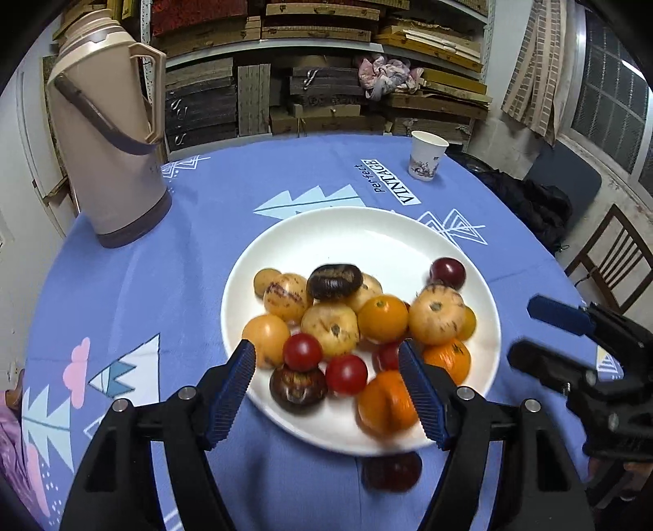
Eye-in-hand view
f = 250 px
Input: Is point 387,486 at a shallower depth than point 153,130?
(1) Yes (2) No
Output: (1)
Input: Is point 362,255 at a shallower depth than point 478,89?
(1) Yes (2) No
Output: (1)
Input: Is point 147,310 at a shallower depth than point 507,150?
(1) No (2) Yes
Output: (2)
